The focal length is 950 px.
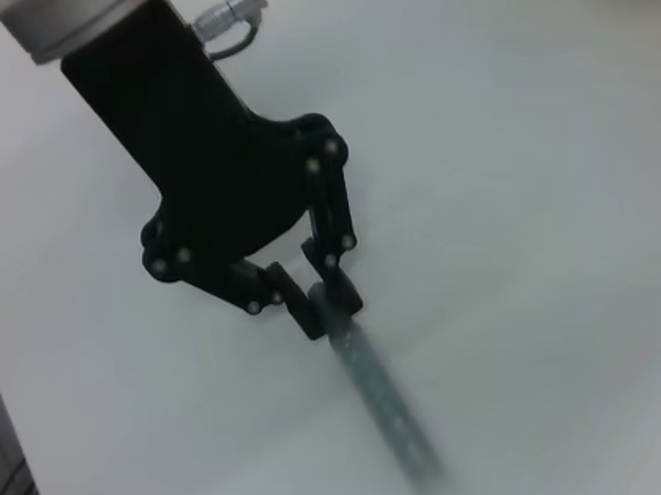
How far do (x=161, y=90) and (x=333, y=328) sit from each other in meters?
0.143

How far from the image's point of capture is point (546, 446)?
0.353m

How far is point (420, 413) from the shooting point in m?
0.381

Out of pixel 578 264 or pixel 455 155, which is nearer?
pixel 578 264

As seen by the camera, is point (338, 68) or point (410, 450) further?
point (338, 68)

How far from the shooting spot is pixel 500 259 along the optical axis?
0.414m

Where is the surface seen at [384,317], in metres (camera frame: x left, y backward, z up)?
(-0.023, -0.417, -0.031)

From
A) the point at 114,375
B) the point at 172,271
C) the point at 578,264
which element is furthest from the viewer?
the point at 114,375

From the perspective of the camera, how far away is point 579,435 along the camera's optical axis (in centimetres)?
35.1

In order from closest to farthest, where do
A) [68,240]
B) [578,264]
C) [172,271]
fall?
[172,271], [578,264], [68,240]

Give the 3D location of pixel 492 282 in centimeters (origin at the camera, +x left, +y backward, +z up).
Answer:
(-7.0, -40.8, -1.5)

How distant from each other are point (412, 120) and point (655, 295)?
0.165m

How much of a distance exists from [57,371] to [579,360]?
0.810ft

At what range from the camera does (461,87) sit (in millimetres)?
489

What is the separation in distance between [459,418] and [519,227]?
0.096m

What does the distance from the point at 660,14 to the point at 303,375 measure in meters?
0.251

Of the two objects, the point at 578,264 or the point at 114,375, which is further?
the point at 114,375

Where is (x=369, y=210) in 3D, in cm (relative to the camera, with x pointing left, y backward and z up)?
(-1.9, -45.9, 1.8)

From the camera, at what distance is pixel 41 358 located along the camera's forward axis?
1.555 feet

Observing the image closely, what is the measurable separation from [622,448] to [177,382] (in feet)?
0.654

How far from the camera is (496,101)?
474 millimetres

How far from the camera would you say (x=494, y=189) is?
1.442 feet

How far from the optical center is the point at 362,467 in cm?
37.5
